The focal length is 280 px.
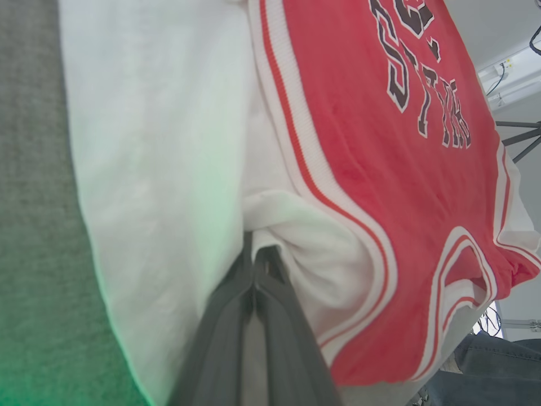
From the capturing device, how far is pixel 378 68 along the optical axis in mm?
163

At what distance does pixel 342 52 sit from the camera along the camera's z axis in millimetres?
140

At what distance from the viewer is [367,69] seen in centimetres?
15.4

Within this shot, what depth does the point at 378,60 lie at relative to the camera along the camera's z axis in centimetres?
16.4
